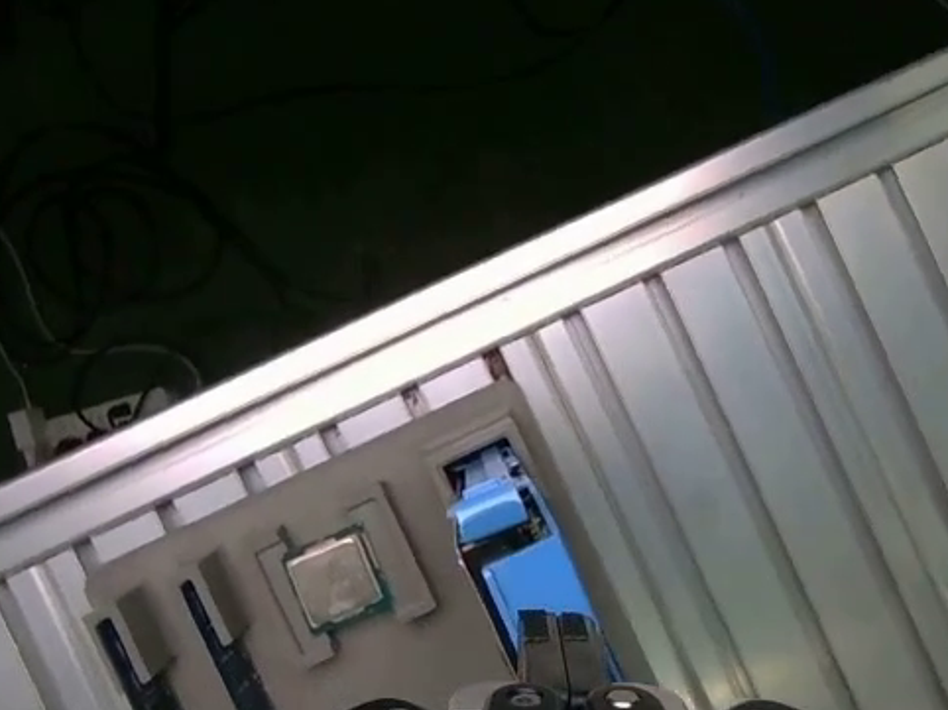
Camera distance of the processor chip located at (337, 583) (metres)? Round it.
0.32 metres
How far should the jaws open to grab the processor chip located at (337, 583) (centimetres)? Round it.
3 centimetres
